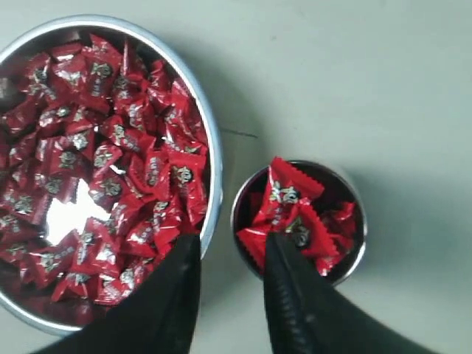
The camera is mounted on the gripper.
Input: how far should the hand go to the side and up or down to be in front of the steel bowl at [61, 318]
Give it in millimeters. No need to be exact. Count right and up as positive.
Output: -125, -130
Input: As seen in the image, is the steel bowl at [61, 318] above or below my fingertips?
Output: below
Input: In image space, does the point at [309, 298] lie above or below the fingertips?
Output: below
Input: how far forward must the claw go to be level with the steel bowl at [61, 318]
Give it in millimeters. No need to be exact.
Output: 111
